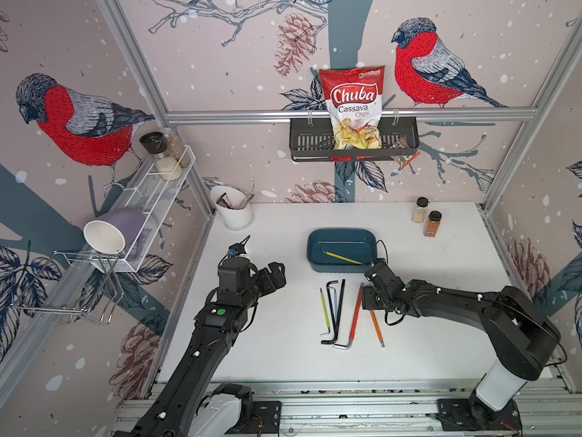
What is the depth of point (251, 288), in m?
0.680
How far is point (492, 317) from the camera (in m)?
0.480
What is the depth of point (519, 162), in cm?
106.5
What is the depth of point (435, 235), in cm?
112.8
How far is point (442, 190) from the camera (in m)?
1.240
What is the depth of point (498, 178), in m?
1.159
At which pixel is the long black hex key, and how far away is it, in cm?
(343, 282), 100.3 cm
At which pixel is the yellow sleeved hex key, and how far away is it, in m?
(322, 246), 1.092 m
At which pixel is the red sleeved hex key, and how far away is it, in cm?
(354, 321), 91.3 cm
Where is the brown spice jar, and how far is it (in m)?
(431, 230), 1.101 m
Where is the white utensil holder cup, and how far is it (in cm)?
(236, 213), 112.2 cm
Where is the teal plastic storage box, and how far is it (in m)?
(327, 249), 1.098 m
